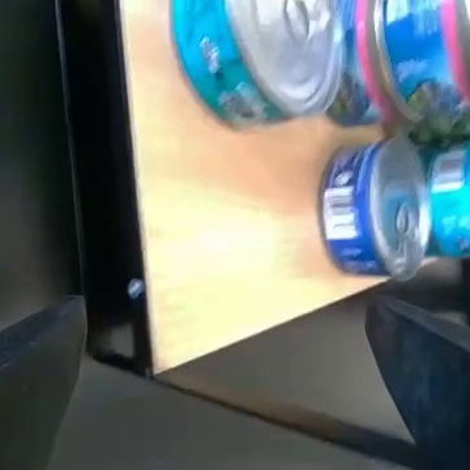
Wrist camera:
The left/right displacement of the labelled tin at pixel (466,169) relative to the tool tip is 16 centimetres right.
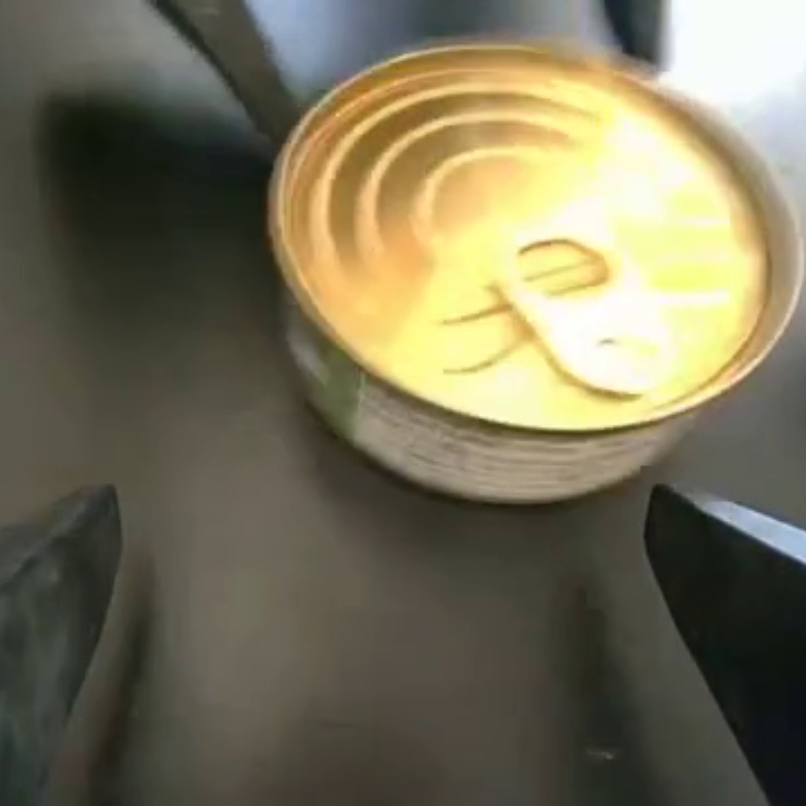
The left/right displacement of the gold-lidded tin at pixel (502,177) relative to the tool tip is 2 centimetres right.
